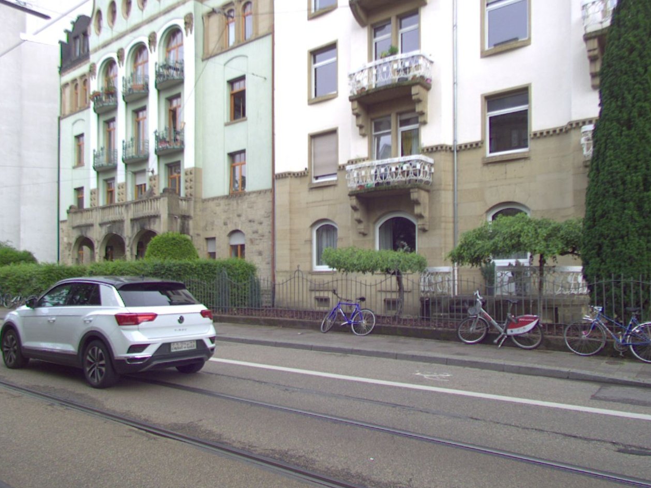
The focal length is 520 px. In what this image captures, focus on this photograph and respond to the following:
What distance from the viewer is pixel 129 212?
2614 centimetres

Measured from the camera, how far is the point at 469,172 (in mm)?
17897

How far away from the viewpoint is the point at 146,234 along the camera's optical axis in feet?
90.9

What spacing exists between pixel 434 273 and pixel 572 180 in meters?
4.81

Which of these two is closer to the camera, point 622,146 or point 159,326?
point 159,326

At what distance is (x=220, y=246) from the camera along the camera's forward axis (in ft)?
81.7

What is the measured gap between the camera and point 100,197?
102ft

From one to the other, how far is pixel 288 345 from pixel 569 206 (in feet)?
32.1

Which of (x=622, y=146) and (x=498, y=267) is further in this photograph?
(x=498, y=267)

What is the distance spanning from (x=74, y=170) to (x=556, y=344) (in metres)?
32.2

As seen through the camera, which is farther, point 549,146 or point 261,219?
point 261,219

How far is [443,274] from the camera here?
49.5ft

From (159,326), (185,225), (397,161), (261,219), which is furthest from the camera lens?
(185,225)

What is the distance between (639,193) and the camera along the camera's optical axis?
10.0 metres

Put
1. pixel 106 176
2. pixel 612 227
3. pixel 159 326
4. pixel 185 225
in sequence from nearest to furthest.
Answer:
pixel 159 326, pixel 612 227, pixel 185 225, pixel 106 176

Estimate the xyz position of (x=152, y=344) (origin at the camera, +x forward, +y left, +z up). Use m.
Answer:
(6.00, 2.05, -1.16)

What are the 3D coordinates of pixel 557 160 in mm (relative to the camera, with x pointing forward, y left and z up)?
(16291, -7005, 2454)

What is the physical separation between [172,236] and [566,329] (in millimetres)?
14608

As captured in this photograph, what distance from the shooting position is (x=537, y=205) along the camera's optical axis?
16.5 metres

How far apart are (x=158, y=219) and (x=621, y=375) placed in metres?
21.0

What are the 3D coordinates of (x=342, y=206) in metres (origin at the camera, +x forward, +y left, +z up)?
(20.84, -0.66, 1.45)

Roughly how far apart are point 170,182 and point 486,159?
55.2ft

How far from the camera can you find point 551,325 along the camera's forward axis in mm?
12021
